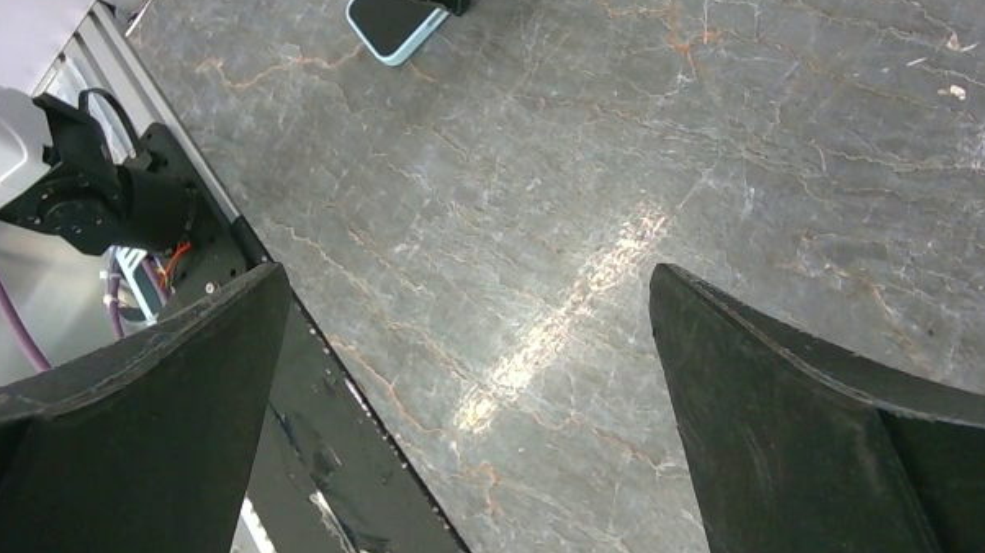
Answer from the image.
Prompt: How far do I need to slide sideways to line up with the phone at (x=390, y=20) in cm?
Response: 5.9 centimeters to the left

Prompt: Along the approach axis only, how far from the fingertips to the phone at (x=390, y=20) in cm?
Response: around 31.7 centimeters

